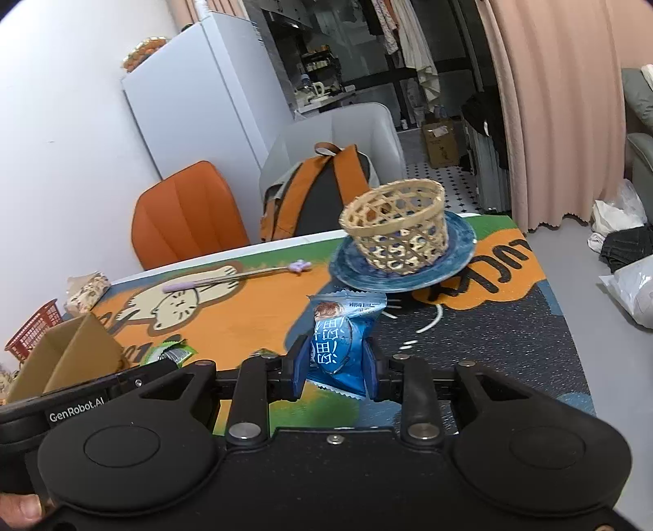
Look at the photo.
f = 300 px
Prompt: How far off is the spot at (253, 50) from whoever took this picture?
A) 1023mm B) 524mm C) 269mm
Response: A

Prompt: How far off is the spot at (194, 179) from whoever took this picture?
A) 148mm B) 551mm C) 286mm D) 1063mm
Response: D

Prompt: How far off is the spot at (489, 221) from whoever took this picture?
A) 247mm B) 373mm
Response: B

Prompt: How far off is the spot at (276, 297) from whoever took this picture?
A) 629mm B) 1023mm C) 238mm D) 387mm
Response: D

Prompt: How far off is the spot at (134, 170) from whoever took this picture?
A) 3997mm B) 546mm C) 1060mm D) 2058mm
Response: C

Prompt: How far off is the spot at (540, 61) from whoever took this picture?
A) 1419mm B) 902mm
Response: B

